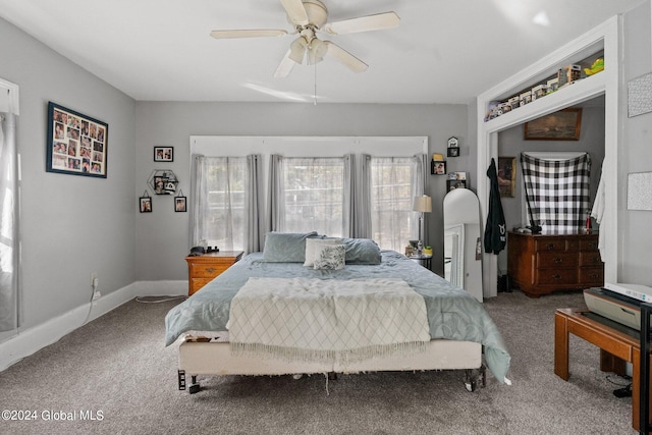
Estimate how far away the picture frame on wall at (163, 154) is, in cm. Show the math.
Edges: (153, 154), (174, 154)
Actual size ≈ 28.0 cm
Size in the image = 174 − 153 = 21 px
Focal length ≈ 340 px
Depth = focal length × actual size / size in the image = 340 × 28.0 / 21 = 453.3 cm
